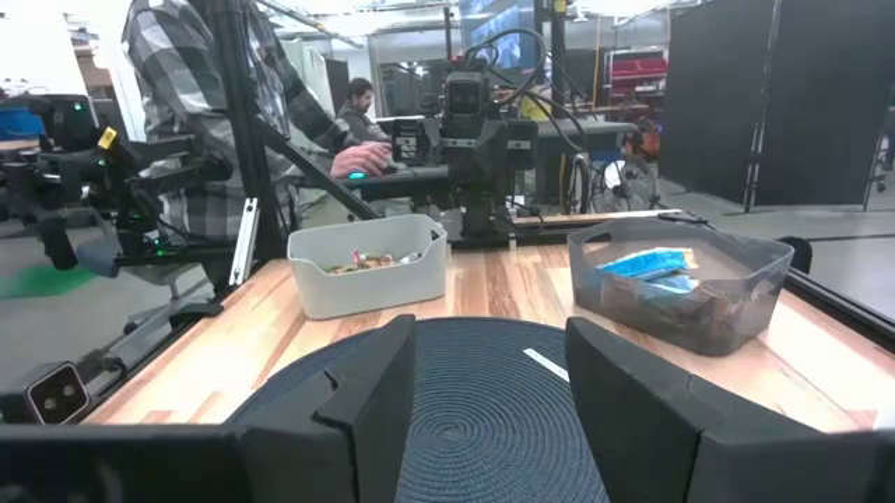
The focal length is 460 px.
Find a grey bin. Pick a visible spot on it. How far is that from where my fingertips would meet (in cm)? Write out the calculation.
Where the fingertips would meet: at (492, 332), depth ≈ 10.9 cm
Grey bin: at (374, 288), depth ≈ 55.1 cm
Forward = object depth − fingertip depth = 55.1 − 10.9 = 44.2 cm
Right of the fingertips ≈ -10.1 cm
Down from the fingertips ≈ 2.2 cm
Distance = √(forward² + right² + down²) = √(44.2² + (-10.1)² + 2.2²) = 45.4 cm
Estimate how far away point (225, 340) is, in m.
0.52
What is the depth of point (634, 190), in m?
3.59
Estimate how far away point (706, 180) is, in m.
4.32
